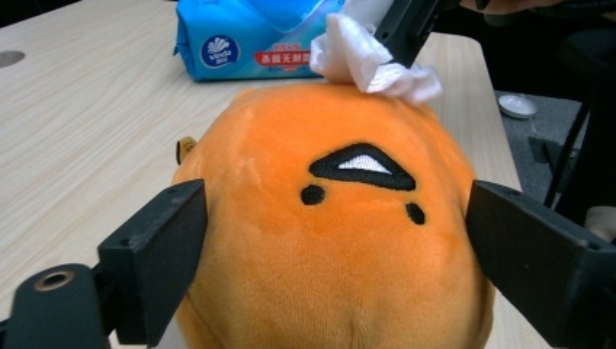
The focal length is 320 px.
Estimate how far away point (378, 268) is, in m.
0.07
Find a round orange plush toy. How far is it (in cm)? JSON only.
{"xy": [339, 266], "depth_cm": 7.4}
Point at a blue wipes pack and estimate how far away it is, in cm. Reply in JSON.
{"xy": [244, 38], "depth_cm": 28.5}
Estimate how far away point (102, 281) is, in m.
0.06
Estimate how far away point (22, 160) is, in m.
0.23
